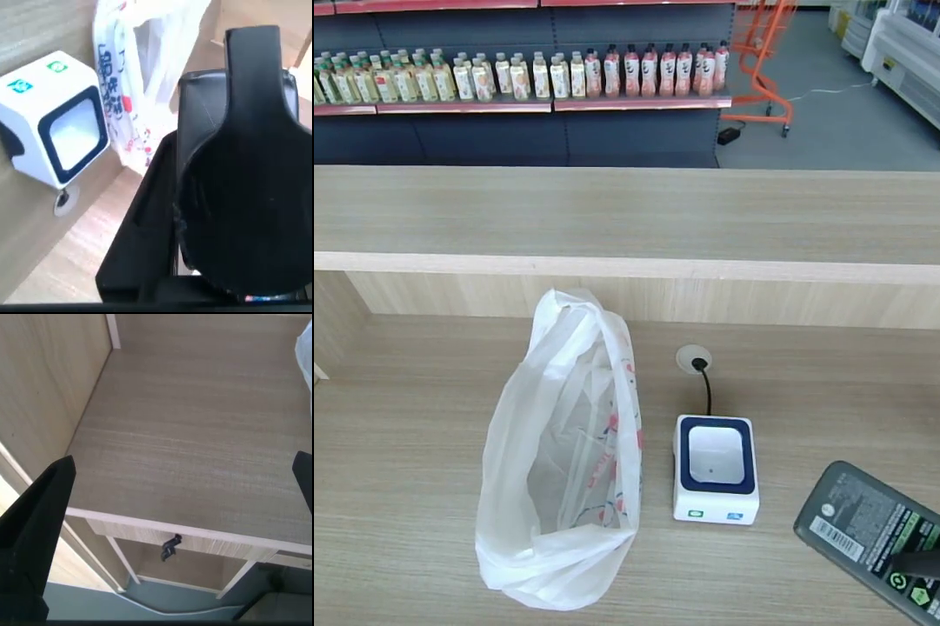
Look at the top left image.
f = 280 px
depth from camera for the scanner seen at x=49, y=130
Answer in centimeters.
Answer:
30.3 cm
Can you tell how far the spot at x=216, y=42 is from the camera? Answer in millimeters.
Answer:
773 mm
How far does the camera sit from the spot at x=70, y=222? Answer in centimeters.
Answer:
53.2 cm
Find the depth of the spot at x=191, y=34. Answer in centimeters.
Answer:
47.1 cm
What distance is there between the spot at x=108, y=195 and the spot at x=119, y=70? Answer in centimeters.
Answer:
27.9 cm
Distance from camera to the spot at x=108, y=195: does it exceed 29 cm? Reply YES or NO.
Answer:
YES
